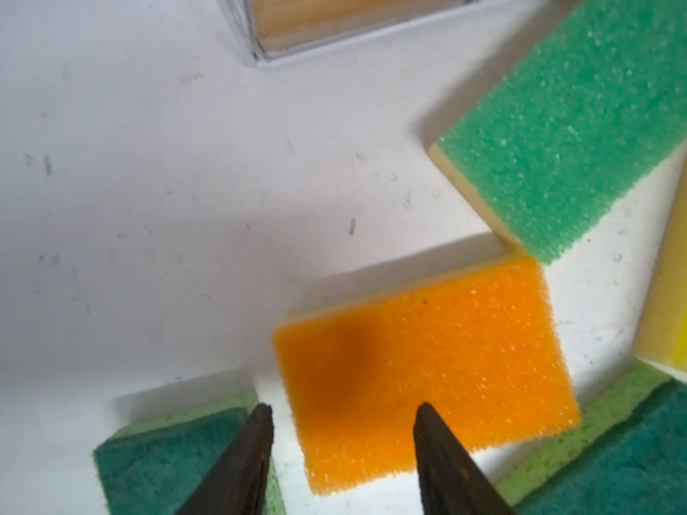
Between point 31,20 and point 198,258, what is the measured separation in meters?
0.14

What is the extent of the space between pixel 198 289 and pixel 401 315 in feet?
0.33

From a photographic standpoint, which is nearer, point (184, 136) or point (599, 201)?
point (599, 201)

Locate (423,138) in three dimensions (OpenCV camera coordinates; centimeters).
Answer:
(3.8, -5.4, 13.9)

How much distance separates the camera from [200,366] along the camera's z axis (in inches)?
5.76

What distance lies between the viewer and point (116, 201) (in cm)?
14.6

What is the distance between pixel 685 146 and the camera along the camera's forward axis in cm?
13.5

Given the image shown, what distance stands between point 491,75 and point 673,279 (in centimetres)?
11.7

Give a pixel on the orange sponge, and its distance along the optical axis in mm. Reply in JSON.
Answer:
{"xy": [426, 370], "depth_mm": 125}

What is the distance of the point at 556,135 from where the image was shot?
4.69 inches

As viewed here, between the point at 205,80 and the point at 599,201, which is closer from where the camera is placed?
the point at 599,201

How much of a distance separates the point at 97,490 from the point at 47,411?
0.151ft

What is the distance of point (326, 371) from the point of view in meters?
0.13

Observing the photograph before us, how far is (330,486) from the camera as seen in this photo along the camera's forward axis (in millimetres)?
126

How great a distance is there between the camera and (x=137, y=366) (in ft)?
0.48

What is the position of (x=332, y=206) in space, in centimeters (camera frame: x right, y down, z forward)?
(-0.5, -2.4, 14.2)

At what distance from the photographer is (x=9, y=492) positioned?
0.15 metres
